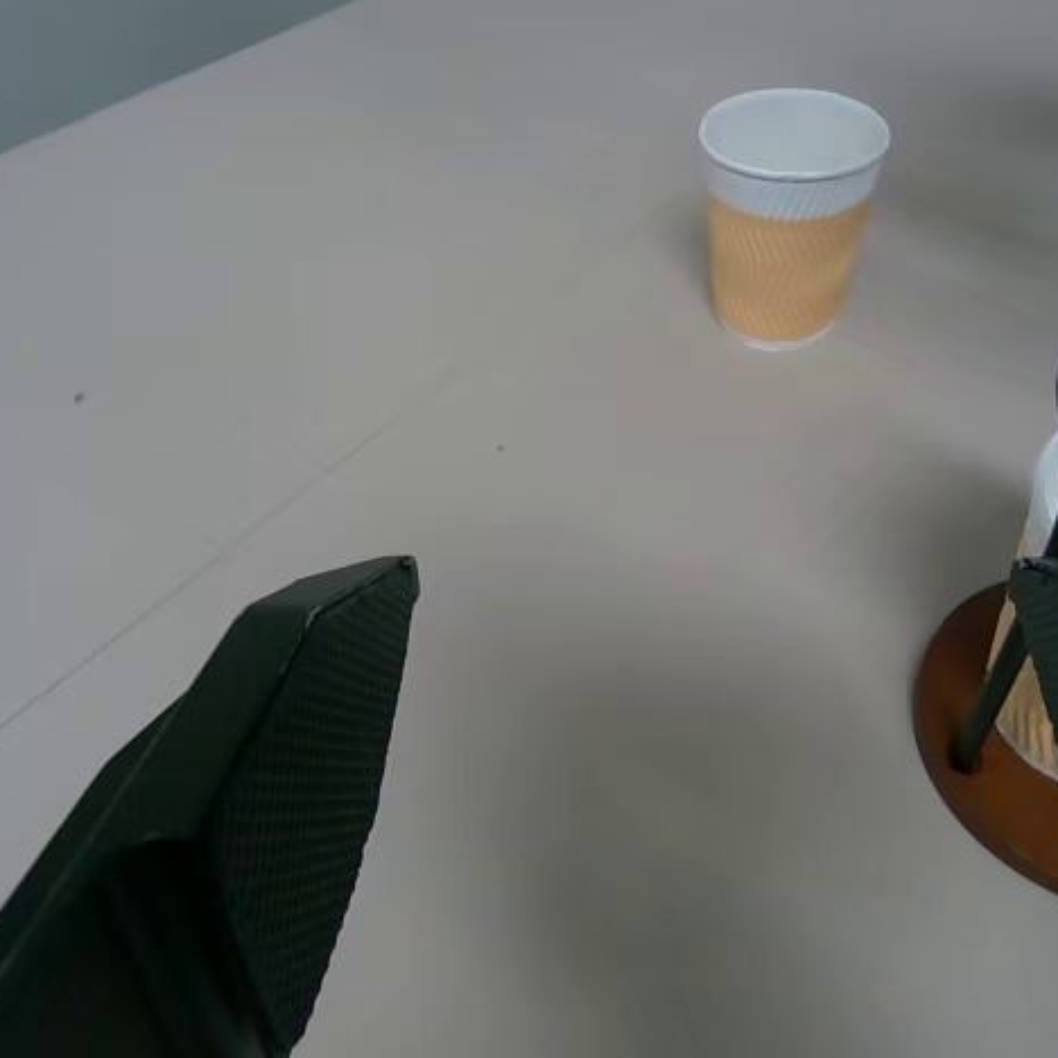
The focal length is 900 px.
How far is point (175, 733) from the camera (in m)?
0.065
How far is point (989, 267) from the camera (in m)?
0.404
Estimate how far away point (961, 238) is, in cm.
42.0
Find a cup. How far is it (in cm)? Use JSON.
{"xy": [794, 154], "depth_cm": 35.9}
